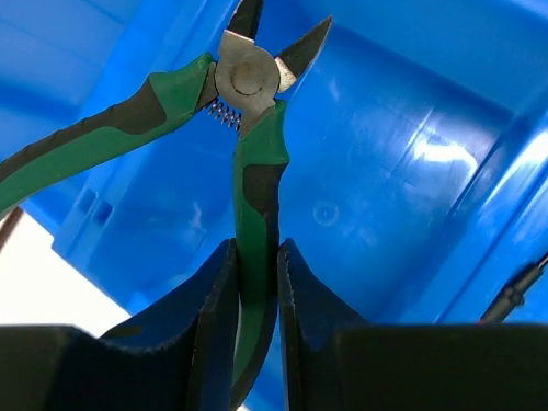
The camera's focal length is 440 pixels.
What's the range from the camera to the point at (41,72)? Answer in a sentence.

The camera is separated from the point at (41,72) by 11.7 in.

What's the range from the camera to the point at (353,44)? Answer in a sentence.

The camera is separated from the point at (353,44) by 10.9 in.

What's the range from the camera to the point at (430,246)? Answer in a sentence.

The camera is separated from the point at (430,246) by 10.1 in.

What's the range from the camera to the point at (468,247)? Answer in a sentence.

The camera is separated from the point at (468,247) by 6.1 in.

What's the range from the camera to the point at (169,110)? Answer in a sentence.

The camera is separated from the point at (169,110) by 4.7 in.

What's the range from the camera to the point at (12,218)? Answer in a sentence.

The camera is separated from the point at (12,218) by 14.6 in.

